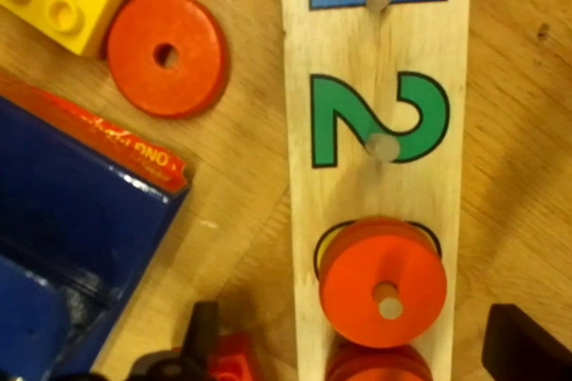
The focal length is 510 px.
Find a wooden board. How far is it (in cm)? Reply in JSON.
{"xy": [326, 203], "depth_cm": 16.8}
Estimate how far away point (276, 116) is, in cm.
16.8
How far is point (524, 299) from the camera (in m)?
0.180
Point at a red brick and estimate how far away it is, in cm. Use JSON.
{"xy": [232, 359], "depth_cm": 17.4}
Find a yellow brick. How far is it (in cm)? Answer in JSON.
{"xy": [72, 21], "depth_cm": 14.5}
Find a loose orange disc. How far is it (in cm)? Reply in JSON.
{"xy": [194, 58], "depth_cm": 15.6}
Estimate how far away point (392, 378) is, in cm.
15.8
